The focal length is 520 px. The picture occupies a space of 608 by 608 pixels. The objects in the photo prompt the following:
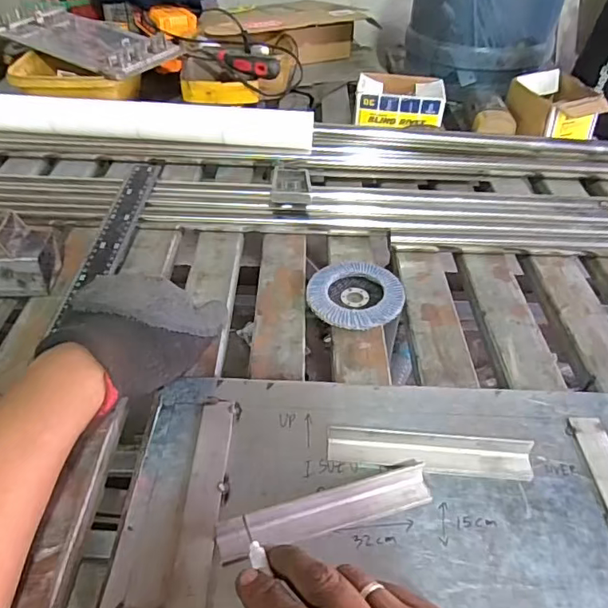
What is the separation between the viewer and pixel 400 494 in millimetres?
373

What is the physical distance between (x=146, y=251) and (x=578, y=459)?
460 mm

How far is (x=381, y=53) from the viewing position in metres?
1.209

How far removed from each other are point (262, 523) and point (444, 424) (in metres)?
0.164

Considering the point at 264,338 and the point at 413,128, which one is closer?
the point at 264,338

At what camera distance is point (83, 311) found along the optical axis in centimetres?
38.8

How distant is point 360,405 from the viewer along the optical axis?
430mm

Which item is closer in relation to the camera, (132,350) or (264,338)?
(132,350)

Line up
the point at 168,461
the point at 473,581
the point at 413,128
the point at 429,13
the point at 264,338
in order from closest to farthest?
the point at 473,581, the point at 168,461, the point at 264,338, the point at 413,128, the point at 429,13

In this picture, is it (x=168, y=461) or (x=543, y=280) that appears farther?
(x=543, y=280)

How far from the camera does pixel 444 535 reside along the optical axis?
1.164 feet

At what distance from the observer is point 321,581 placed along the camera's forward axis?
0.901ft

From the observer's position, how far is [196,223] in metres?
0.606

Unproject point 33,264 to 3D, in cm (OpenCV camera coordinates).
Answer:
(-26.0, -3.8, 48.7)

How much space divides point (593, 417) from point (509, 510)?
120 mm

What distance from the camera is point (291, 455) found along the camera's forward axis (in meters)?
0.396

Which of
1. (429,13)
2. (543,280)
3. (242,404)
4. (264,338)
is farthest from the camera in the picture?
(429,13)

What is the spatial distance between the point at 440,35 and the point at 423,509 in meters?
0.787

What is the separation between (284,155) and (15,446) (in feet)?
1.738

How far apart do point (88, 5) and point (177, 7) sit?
20.8 cm

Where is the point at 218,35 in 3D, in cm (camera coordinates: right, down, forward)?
(-15.0, -47.0, 88.0)

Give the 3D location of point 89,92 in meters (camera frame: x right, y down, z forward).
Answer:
(-0.313, -0.309, 0.734)

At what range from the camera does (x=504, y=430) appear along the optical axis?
0.419 metres
